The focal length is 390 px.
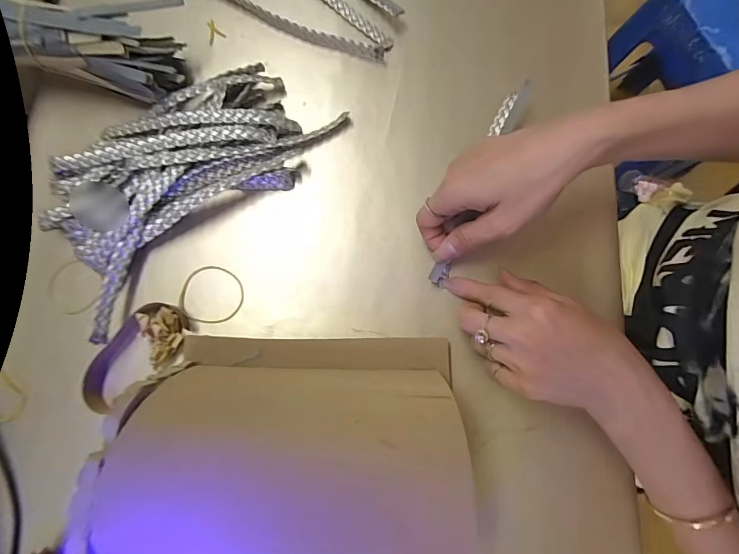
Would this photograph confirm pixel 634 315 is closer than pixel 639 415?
No

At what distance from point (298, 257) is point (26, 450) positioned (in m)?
0.259

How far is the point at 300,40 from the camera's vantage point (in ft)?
1.217

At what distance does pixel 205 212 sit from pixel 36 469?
24.0cm

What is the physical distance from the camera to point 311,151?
0.355 m

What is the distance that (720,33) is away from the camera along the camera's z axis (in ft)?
2.194

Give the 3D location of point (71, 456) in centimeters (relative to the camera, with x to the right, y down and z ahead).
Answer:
(-24.2, 14.6, 32.0)

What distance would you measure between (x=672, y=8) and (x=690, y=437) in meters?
0.816

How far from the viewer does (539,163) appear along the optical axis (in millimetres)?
251

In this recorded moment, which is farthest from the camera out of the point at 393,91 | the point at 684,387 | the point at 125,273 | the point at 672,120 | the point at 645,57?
the point at 645,57

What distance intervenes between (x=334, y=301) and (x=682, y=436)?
0.833ft

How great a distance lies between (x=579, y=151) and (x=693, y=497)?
22.8cm

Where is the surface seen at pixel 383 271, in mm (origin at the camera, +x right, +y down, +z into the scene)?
(12, -5, 331)

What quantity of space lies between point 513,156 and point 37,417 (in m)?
0.416

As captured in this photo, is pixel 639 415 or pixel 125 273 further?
pixel 125 273

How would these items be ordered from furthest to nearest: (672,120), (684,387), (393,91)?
1. (393,91)
2. (684,387)
3. (672,120)

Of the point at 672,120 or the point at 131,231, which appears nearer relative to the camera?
the point at 672,120

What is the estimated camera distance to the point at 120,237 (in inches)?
12.44

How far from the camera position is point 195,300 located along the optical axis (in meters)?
0.326

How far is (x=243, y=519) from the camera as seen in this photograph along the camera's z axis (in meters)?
0.213

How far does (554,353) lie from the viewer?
0.265 meters

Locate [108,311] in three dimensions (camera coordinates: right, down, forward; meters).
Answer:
(-0.204, 0.027, 0.307)

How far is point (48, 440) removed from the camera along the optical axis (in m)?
0.318
